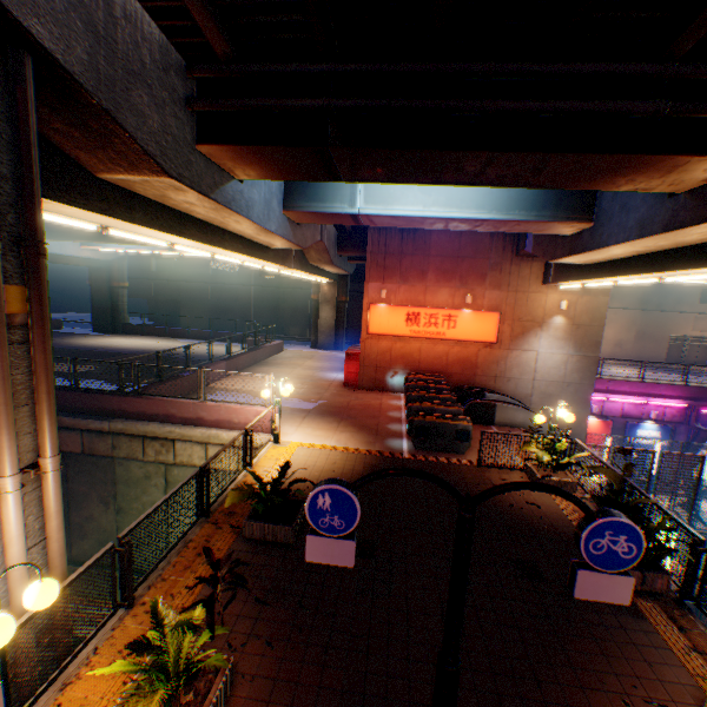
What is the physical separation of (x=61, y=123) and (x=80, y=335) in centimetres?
3589

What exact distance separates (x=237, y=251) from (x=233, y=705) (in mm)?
11385

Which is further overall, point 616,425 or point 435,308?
point 616,425

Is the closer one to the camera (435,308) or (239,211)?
(239,211)

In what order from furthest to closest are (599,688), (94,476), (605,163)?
1. (94,476)
2. (605,163)
3. (599,688)

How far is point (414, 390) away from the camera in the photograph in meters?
16.4

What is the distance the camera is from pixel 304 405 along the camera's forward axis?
17111 millimetres

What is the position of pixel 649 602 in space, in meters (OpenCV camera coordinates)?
(5.27, 4.44, 6.62)

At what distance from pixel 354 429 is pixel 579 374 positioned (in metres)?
12.8

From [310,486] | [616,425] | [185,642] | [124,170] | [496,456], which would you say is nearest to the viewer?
[185,642]

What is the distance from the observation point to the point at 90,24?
15.3 feet

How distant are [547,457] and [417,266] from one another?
12.0m

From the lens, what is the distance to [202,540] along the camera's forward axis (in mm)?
7535

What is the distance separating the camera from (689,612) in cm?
647

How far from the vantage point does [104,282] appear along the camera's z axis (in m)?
36.0

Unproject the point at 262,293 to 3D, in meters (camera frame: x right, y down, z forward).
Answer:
(-11.38, -7.35, 47.19)

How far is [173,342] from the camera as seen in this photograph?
3375 centimetres

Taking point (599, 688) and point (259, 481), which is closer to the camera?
point (599, 688)

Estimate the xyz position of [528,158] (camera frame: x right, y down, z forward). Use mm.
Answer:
(3123, -3468, 6798)

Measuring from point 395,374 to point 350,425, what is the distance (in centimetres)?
646

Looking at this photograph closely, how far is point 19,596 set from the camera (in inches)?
178

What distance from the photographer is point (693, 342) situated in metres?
43.5

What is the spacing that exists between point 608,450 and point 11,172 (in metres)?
14.6
